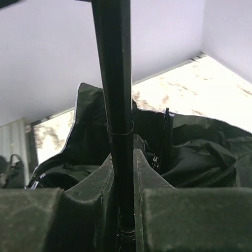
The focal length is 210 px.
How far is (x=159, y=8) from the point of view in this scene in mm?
659

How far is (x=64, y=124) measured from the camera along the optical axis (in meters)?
0.699

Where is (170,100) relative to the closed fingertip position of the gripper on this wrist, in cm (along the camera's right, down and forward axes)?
(14.8, -10.7, 53.1)

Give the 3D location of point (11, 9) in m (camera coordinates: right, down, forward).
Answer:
(-0.284, -0.291, 0.524)

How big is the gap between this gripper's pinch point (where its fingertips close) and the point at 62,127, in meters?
0.581

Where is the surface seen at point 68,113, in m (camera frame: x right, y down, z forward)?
(-0.200, -0.043, 0.731)

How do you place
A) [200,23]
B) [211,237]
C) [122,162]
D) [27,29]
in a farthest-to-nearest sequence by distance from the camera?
[200,23] → [27,29] → [122,162] → [211,237]

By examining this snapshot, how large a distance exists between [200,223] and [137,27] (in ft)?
2.398

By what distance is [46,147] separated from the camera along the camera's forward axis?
25.53 inches

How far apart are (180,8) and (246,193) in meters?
0.790

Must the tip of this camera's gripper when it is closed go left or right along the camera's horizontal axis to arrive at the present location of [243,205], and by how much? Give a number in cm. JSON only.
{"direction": "right", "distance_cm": 1.7}

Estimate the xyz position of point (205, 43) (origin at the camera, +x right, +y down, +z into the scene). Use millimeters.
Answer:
(317, -330, 803)

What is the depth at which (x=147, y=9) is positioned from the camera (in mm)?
649

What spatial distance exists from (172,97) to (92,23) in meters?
0.337

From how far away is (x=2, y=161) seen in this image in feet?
1.592

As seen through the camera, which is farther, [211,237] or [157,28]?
[157,28]

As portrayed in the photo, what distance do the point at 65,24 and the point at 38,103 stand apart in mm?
286

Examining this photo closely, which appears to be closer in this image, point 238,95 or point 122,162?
point 122,162

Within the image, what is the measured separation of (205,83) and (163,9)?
281mm

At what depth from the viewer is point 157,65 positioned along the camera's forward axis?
812mm

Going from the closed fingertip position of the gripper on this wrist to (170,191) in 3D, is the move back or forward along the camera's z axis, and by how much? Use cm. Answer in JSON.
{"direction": "back", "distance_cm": 11.1}

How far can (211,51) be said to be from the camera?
0.789 metres

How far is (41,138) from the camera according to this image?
26.62 inches

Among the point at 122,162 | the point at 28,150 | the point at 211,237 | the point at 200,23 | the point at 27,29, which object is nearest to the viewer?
the point at 211,237

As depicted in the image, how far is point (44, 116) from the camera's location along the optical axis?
0.775m

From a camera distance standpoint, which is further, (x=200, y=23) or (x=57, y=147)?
(x=200, y=23)

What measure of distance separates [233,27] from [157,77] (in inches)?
11.62
